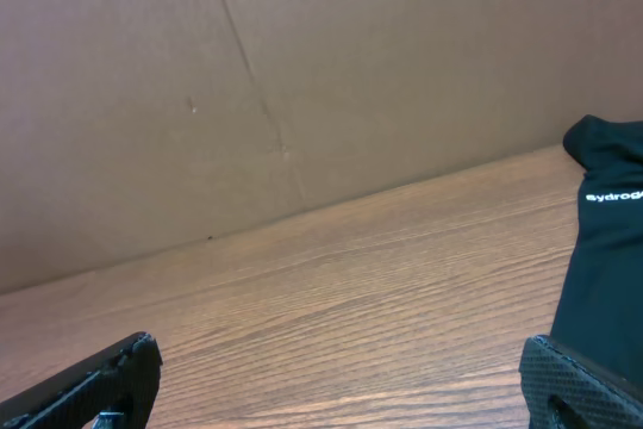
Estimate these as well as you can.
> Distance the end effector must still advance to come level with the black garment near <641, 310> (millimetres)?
around 158 millimetres
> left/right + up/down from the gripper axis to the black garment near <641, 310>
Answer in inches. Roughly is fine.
right: 9 inches / down: 4 inches
